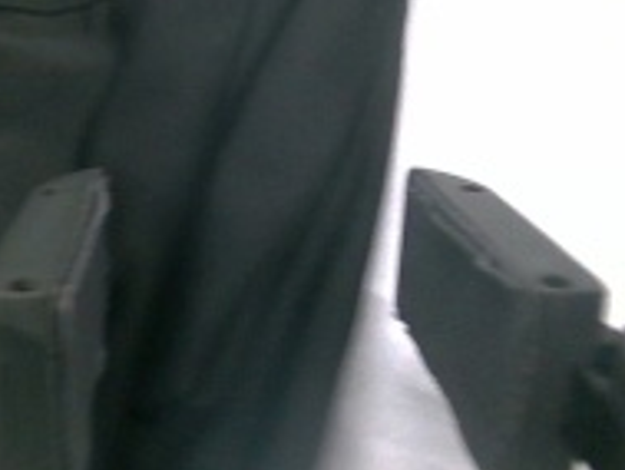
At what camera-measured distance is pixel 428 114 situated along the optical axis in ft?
0.54

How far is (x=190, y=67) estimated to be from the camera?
156mm

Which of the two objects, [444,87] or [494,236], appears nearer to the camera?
[494,236]

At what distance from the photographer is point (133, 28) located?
0.535ft

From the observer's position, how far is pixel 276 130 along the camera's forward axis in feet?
0.48

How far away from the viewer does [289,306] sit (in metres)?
0.12

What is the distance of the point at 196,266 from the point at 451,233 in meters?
0.05

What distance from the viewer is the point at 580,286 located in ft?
0.27

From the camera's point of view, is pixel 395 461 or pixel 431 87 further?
pixel 431 87

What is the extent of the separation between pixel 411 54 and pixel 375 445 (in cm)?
9.4

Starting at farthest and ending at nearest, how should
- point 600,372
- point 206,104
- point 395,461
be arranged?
point 206,104 → point 395,461 → point 600,372

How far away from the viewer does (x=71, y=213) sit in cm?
8.9

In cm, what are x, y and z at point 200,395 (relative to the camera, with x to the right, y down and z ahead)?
(-1.8, 2.5, 11.5)

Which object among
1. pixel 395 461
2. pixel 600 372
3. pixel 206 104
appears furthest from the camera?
pixel 206 104

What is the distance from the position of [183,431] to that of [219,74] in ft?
0.26

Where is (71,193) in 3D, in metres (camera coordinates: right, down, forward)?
(-0.034, -0.006, 0.098)

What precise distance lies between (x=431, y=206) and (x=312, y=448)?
0.04 m

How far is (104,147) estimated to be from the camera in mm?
148

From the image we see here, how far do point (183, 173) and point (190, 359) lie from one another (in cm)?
4.0

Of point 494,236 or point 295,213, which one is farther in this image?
point 295,213

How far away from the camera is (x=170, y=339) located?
0.396ft

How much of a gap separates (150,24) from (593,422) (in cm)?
12.4

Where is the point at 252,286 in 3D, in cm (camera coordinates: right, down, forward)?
(-1.1, 0.9, 12.5)
